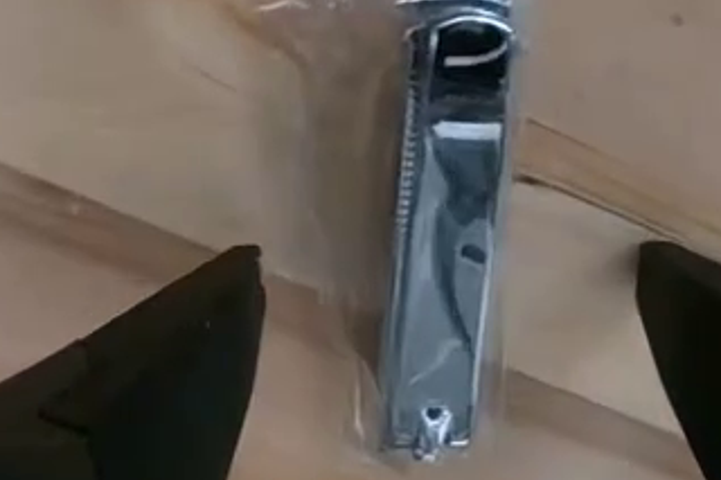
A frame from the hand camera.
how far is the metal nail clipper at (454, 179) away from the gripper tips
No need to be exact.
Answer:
Approx. 0.02 metres
